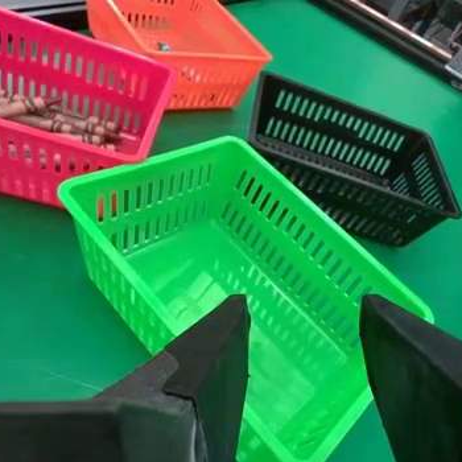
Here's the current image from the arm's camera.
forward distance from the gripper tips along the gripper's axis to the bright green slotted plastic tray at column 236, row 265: 6.1 inches.
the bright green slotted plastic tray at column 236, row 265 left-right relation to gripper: Left.
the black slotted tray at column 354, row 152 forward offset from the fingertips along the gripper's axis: 11.8 inches.
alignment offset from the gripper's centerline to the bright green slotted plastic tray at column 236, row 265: 1.1 inches to the left and 2.1 inches down.
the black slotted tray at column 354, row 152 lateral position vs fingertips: 2.8 inches to the right.
